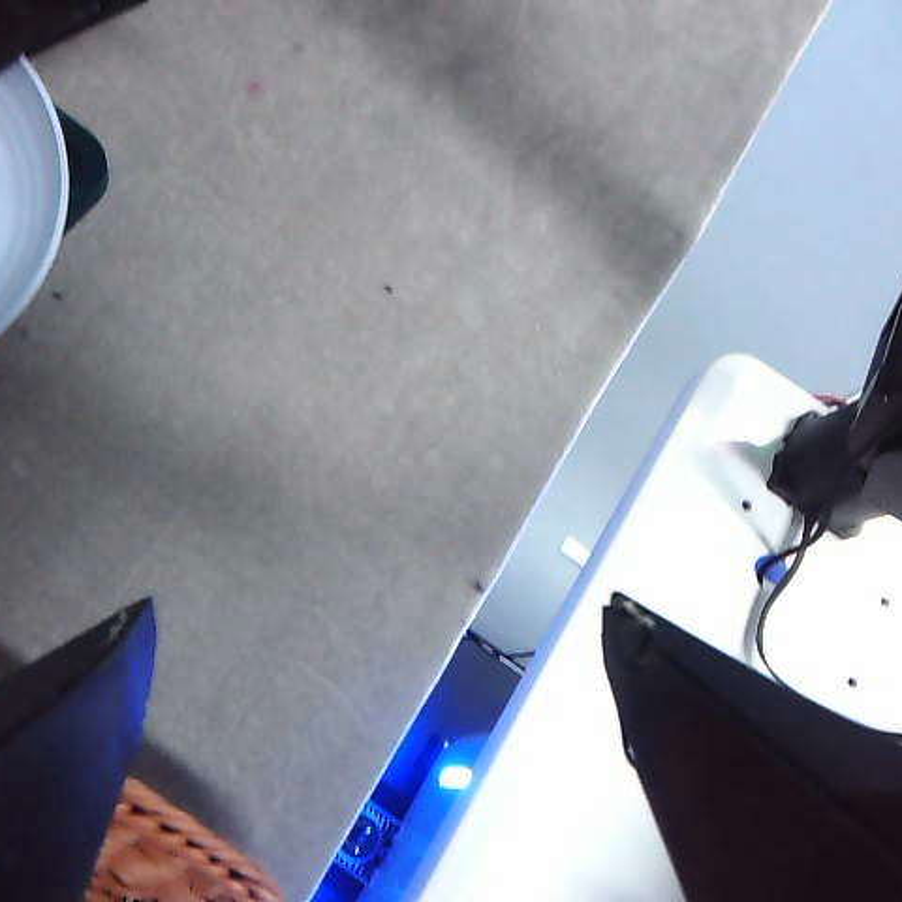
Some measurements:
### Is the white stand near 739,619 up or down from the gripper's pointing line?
In the gripper's frame, pointing straight at the white stand near 739,619 requires the gripper to move down.

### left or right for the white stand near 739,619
With respect to the fingers, the white stand near 739,619 is located on the right.

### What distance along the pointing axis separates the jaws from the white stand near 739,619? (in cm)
The fingertips would come level with the white stand near 739,619 after a forward move of 27.7 cm.

